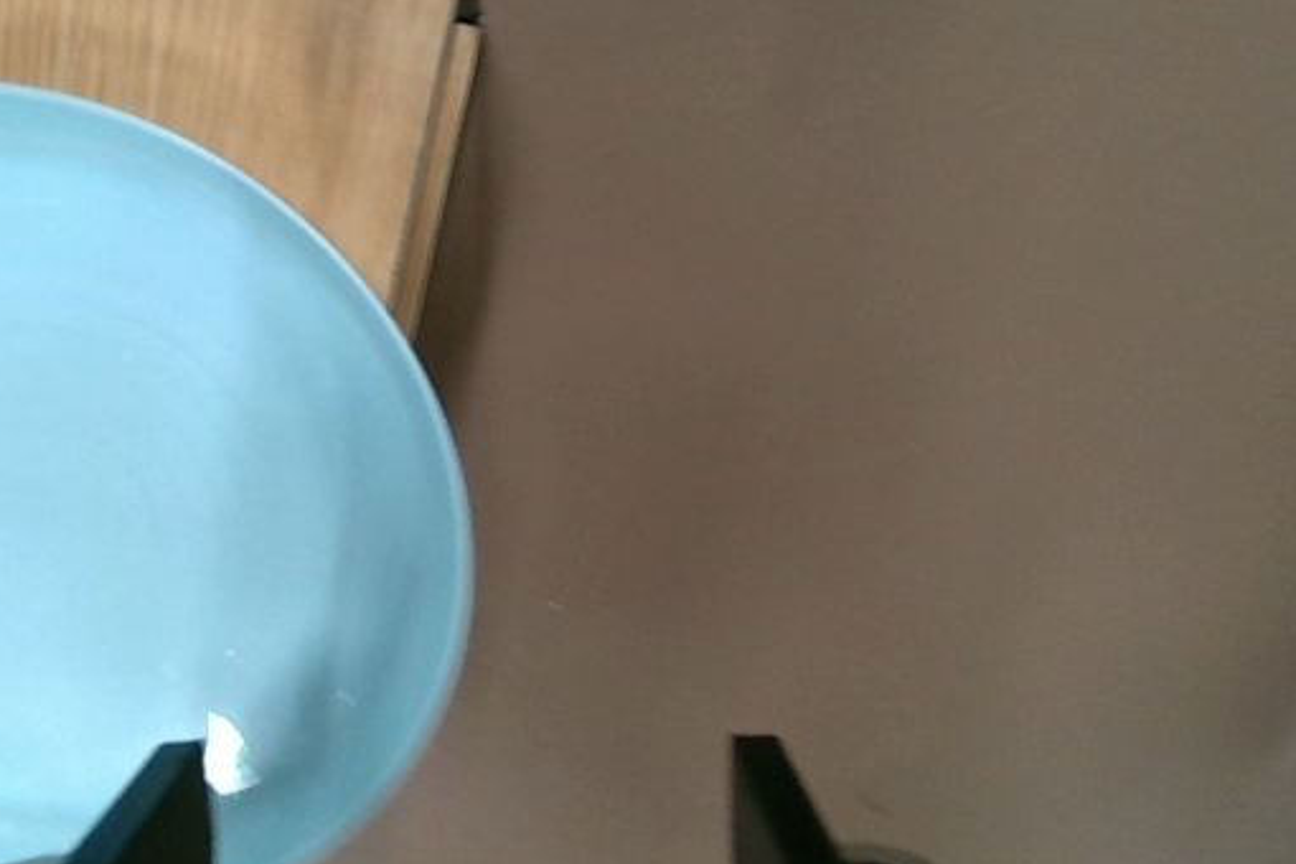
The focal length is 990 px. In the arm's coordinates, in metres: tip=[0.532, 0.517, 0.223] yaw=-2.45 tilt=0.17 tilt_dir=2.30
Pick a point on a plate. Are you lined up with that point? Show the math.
Plate: at (21, 481)
Where the gripper would land: (496, 393)
Gap right in the picture ≈ -0.094 m
Gap up in the picture ≈ 0.032 m (as if seen from straight overhead; perspective puts the point's pixel below the landing spot)
Picture right, in the arm's axes = (cos(yaw), sin(yaw)) = (cos(-2.45), sin(-2.45)) = (-0.770, -0.638)
Picture up, in the arm's axes = (-sin(yaw), cos(yaw)) = (0.638, -0.770)
Move = gap right · picture right + gap up · picture up = -0.094 · (-0.770, -0.638) + 0.032 · (0.638, -0.770) = (0.093, 0.035) m
Target = tip + move = (0.532, 0.517) + (0.093, 0.035) = (0.625, 0.552) m
Distance to move = √(0.093² + 0.035²) = 0.099 m
Lined up (within 0.02 m)? 0.099 ≥ 0.02, so no
